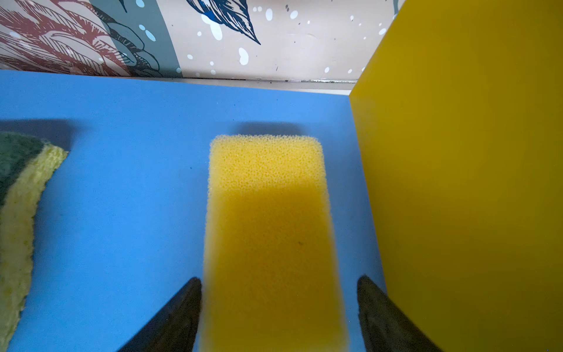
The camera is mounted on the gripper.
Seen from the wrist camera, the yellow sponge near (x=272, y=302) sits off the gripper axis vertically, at 0.004 metres down.
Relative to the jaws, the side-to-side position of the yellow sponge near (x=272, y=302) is 0.004 metres to the left.
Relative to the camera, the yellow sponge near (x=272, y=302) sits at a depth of 0.093 metres.
